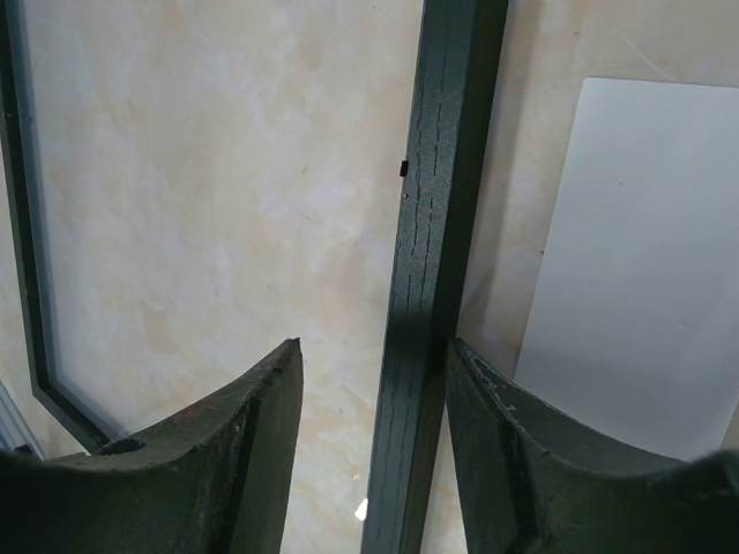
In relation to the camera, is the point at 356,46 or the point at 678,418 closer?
the point at 678,418

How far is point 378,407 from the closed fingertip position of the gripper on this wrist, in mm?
29

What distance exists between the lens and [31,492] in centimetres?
3.9

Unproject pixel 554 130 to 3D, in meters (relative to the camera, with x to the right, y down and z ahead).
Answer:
(0.045, -0.036, 0.121)

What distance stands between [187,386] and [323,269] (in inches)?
4.94

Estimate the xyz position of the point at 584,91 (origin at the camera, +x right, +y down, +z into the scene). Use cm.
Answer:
(5.0, -4.3, 11.5)

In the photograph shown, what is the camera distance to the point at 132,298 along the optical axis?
28.1 cm

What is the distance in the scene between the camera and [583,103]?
0.115 m

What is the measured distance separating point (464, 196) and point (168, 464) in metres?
0.100

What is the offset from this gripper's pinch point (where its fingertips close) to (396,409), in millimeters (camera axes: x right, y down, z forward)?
(7, 21, 11)

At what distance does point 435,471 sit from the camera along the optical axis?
16.3cm

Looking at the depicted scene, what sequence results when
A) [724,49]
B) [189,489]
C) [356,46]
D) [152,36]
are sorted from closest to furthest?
[189,489], [724,49], [356,46], [152,36]

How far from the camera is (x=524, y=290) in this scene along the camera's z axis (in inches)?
5.23

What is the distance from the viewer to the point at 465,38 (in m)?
0.125

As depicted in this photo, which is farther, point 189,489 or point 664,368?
point 664,368

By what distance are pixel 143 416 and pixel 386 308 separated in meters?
0.207

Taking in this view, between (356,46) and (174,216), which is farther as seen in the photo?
(174,216)

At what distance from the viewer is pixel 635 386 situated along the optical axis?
0.118m

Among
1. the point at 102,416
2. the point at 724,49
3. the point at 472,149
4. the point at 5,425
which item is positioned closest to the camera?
the point at 724,49

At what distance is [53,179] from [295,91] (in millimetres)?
229

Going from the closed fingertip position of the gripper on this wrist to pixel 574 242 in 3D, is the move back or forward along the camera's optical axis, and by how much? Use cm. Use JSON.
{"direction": "back", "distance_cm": 2.7}

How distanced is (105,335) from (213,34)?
0.204 metres

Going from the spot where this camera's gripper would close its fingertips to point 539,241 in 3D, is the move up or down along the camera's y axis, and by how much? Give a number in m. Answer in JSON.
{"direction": "up", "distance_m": 0.031}

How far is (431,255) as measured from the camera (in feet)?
0.466

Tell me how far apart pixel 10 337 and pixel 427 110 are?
0.465m

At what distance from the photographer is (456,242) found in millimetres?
140

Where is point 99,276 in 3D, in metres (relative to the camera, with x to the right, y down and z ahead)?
(-0.161, 0.000, 0.304)
